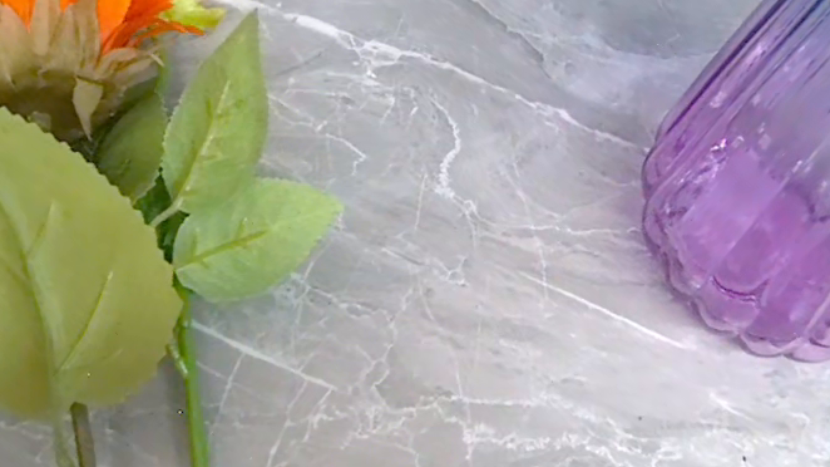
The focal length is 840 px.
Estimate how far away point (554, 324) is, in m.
0.305
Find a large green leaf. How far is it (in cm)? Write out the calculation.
Pixel: (216, 137)
Opposite edges: (185, 209), (258, 29)
Apparent size = √((258 - 185)² + (209 - 29)²) = 194 px
Real size ≈ 5.9 cm
Depth = focal length · real size / apparent size = 840 · 5.9 / 194 = 25.5 cm
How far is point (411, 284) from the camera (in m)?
0.304
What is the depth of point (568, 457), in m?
0.283
